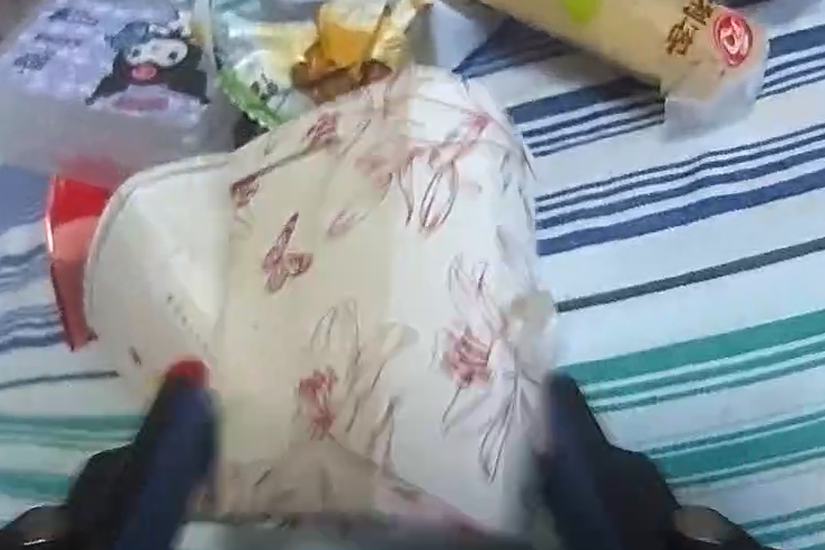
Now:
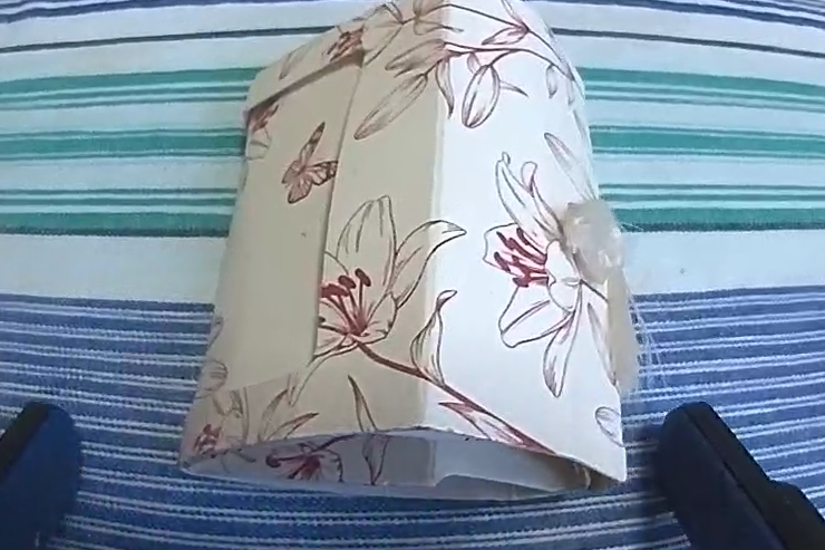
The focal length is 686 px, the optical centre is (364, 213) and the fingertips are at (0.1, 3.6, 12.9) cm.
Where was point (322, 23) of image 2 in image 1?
[719, 260]
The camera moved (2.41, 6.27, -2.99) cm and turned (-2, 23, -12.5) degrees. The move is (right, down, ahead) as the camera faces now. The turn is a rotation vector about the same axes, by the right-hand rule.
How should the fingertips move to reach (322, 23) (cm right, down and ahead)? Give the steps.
Same point in image 1: (719, 260)
Lens distortion: large, but it has little effect on this depth
Without the rotation = (719, 260) rotated by (2, -23, 12.5) degrees = (404, 271)
Shift in y = 271 − 23 = 248 px
Pixels from centre = 271 − 213 = 58 px
Depth = (focal length × move down − pixels from centre × move ahead) / shift = (686 × 6.27 − 58 × (-2.99)) / 248 = (4301.22 − (-173.42)) / 248 = 4474.64 / 248 = 18.0 cm
Right of the camera = (x − centre x) × depth / focal length = (322 − 364) × 18.0 / 686 = -1.1 cm
Down from the camera = (y − centre y) × depth / focal length = (23 − 213) × 18.0 / 686 = -5.0 cm
From the fingertips = (right, down, depth) − fingertips = (-1.1, -5.0, 18.0) − (0.1, 3.6, 12.9) = (-1.2, -8.6, 5.1) cm
Between the fingers? no
